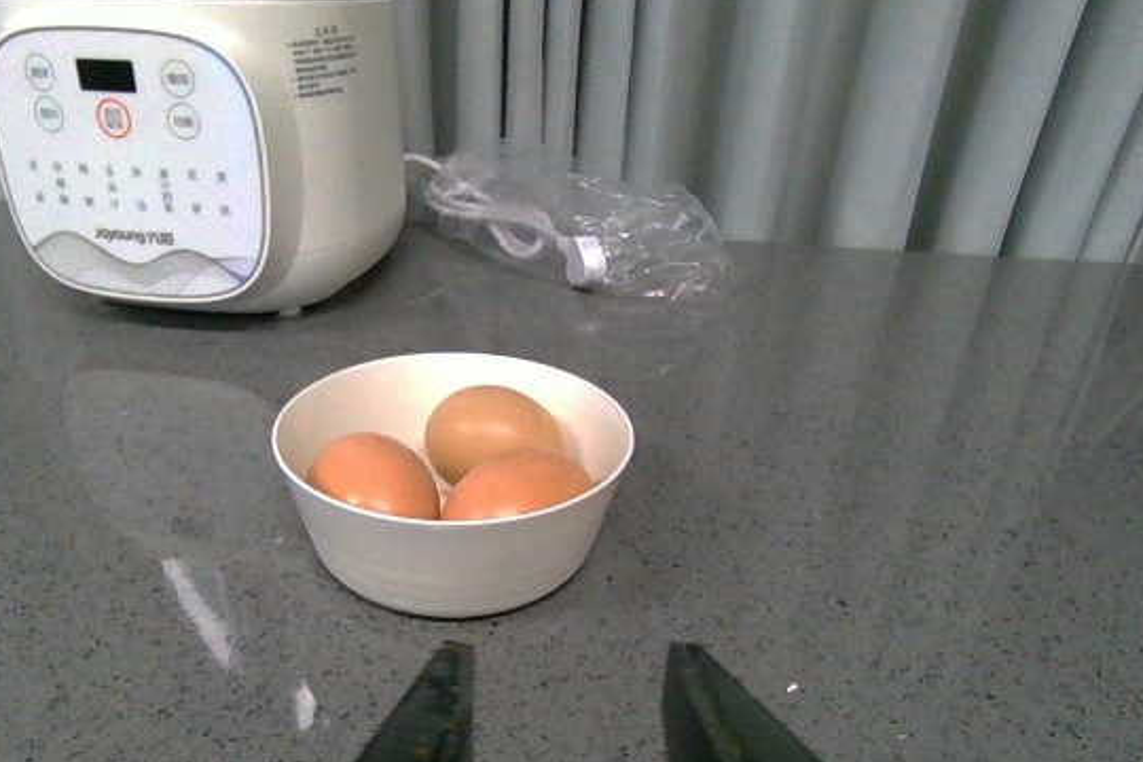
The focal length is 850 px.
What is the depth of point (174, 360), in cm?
44.1
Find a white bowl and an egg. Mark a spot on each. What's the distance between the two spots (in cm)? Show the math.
White bowl: at (432, 570), depth ≈ 24.7 cm
Egg: at (367, 470), depth ≈ 26.8 cm
Offset in the image plane ≈ 3.7 cm
Depth offset = 26.8 - 24.7 = 2.1 cm
Straight-line distance = √(offset in the image plane² + depth offset²) = √(3.7² + 2.1²) = 4.3 cm
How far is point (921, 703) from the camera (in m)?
0.24
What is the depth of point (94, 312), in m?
0.50
